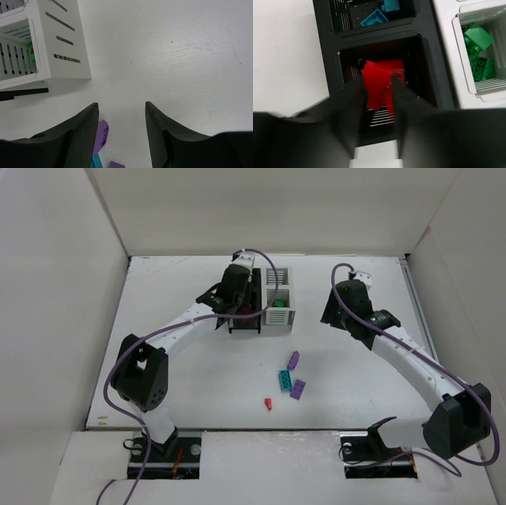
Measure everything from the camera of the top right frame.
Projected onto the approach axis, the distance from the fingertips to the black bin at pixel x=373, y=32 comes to 4.3 cm.
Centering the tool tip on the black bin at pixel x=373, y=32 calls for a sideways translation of 0.3 cm to the left.
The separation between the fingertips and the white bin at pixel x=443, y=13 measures 8.5 cm.
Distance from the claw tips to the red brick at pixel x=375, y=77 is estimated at 0.6 cm.
